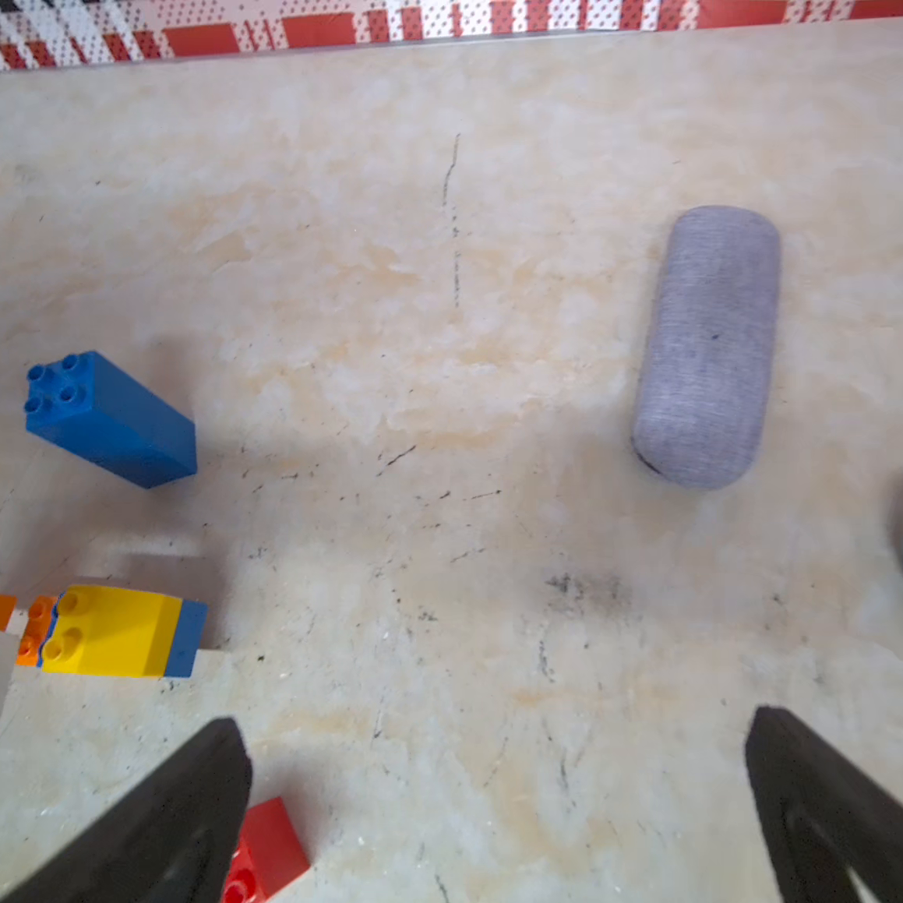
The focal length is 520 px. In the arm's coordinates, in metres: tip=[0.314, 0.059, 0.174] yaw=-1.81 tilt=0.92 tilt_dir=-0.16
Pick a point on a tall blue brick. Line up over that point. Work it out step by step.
Tall blue brick: pixel (90, 407)
Going straight down, the gripper lands at: (530, 745)
Offset right in the image ≈ -0.198 m
Offset up in the image ≈ 0.129 m
Image right, in the arm's axes = (cos(yaw), sin(yaw)) = (cos(-1.81), sin(-1.81)) = (-0.237, -0.972)
Image up, in the arm's axes = (-sin(yaw), cos(yaw)) = (0.972, -0.237)
Move = offset right * image right + offset up * image up = -0.198 * (-0.237, -0.972) + 0.129 * (0.972, -0.237) = (0.172, 0.162) m
Goal = tip + move = (0.314, 0.059) + (0.172, 0.162) = (0.486, 0.221) m
Distance to move = sqrt(0.172^2 + 0.162^2) = 0.236 m
Lined up before the move (within 0.02 m)? 0.236 >= 0.02, so no
